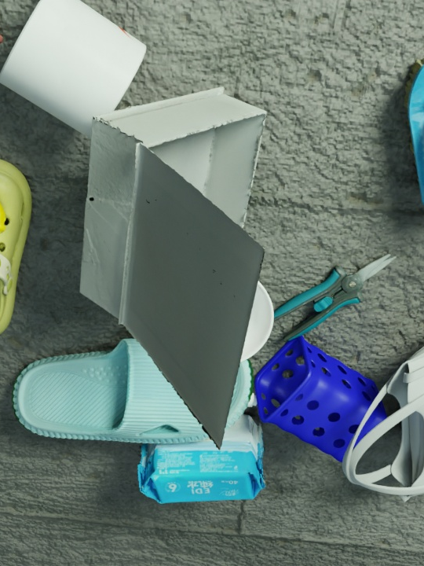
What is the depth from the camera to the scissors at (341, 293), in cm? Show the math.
Opposite edges: (276, 319), (389, 254)
Real size across the line of sight ~ 13.8 cm
Size in the image = sqrt((389 - 276)**2 + (319 - 254)**2) = 130 px
Focal length ~ 720 px
Depth = focal length * real size / size in the image = 720 * 13.8 / 130 = 76.4 cm
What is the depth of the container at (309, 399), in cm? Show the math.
Opposite edges: (260, 369), (360, 422)
Real size across the line of sight ~ 12.5 cm
Size in the image = sqrt((360 - 260)**2 + (422 - 369)**2) = 113 px
Depth = focal length * real size / size in the image = 720 * 12.5 / 113 = 79.6 cm
